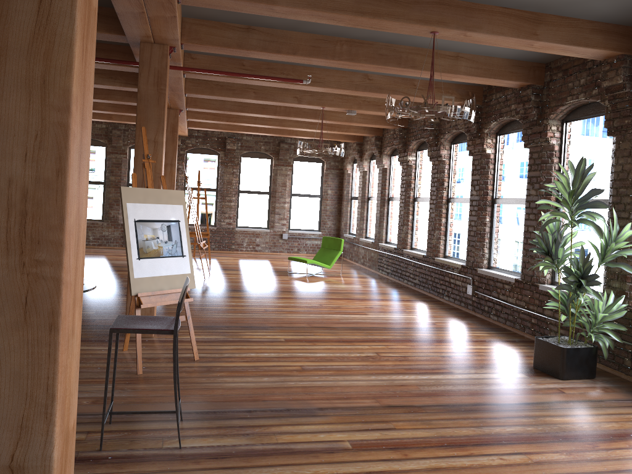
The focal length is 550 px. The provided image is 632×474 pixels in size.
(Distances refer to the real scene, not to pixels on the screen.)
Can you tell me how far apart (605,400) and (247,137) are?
11897 millimetres

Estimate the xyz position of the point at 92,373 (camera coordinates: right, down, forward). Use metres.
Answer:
(-1.85, 1.34, 4.53)

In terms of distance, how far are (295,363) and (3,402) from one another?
12.7 feet

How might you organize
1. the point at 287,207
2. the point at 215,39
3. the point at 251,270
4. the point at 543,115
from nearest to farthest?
the point at 215,39
the point at 543,115
the point at 251,270
the point at 287,207

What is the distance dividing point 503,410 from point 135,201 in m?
3.52

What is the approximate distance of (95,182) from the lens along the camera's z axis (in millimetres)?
14420

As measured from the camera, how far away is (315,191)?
51.7 ft

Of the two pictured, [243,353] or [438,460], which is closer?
[438,460]

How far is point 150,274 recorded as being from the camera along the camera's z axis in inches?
190

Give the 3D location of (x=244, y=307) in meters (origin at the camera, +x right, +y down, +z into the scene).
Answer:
(-1.00, 1.34, 7.64)

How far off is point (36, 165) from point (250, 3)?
344 cm

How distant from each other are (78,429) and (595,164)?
223 inches

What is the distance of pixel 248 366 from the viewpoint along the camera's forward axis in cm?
496

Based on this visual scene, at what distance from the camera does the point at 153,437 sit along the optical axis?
3.41 meters

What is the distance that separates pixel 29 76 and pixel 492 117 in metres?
7.28

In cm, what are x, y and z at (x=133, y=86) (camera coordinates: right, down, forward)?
(-281, -193, 844)

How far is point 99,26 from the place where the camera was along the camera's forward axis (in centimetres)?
557

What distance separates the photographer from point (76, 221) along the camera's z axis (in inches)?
62.5

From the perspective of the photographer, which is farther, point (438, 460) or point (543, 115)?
point (543, 115)

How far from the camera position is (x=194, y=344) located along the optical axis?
16.7ft

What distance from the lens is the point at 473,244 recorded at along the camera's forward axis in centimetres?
827

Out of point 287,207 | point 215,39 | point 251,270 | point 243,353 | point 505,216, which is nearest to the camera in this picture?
point 243,353
